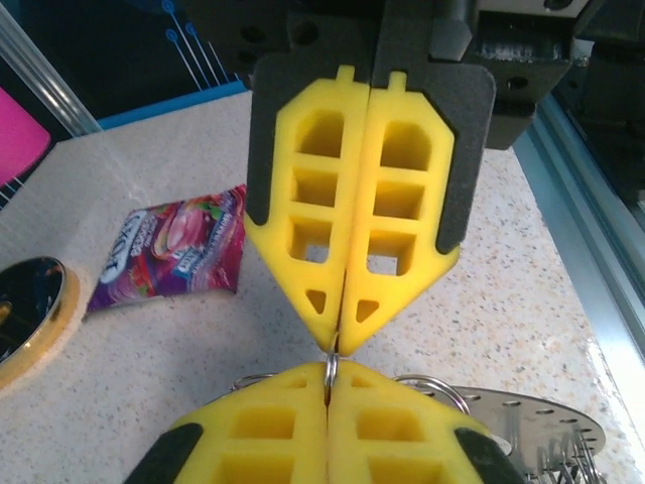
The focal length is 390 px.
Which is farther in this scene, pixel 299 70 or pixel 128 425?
pixel 128 425

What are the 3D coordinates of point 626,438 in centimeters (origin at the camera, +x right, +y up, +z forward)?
(15.6, -10.1, 19.9)

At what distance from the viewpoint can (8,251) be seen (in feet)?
1.661

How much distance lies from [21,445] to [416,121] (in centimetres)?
38.6

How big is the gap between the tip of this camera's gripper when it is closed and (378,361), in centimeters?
18.2

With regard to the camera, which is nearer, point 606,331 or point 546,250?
point 606,331

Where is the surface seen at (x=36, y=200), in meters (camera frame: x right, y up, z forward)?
(-0.427, 0.062, 0.580)

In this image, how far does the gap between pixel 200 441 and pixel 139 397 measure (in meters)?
0.286

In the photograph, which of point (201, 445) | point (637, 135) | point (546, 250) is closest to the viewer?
point (201, 445)

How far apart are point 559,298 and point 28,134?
40.7cm

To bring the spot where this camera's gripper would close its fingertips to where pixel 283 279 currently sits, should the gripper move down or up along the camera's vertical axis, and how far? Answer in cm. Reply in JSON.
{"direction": "up", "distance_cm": 2.5}

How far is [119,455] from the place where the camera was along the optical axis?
0.905ft

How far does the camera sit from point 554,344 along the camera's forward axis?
9.37 inches

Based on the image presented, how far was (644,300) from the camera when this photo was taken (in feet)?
0.797

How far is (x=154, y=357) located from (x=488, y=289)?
268 mm

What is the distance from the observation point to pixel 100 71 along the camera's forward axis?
2.221 feet

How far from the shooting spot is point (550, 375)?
22.8 cm

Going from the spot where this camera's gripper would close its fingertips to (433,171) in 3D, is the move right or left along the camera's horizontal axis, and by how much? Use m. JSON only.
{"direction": "right", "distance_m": 0.023}

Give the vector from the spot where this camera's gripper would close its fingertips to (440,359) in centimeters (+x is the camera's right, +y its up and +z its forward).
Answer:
(7.6, -4.2, 16.1)

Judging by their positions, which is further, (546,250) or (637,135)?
(637,135)

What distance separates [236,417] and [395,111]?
0.068 meters

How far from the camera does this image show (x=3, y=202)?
602mm

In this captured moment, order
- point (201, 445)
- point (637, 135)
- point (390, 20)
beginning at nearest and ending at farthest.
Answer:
point (201, 445), point (390, 20), point (637, 135)

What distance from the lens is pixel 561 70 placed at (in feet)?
0.338

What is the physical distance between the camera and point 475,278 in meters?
0.284

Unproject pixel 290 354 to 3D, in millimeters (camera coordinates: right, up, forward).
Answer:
(-23, -83, 289)

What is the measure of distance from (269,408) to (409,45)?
0.254ft
